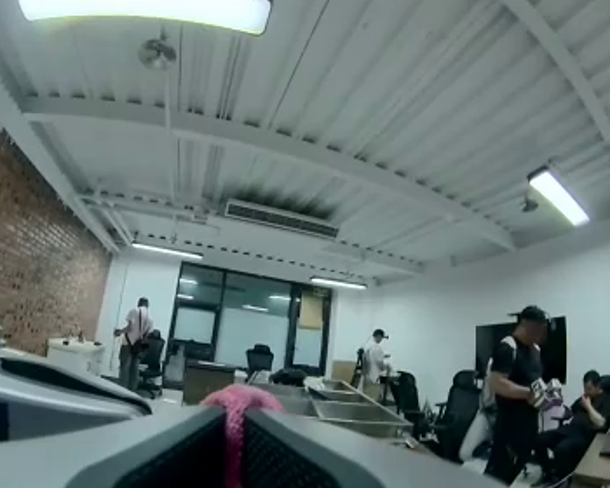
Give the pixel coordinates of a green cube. I can't answer that: there isn't a green cube in the photo.
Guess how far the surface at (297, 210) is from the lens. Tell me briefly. Approximately 338 centimetres.
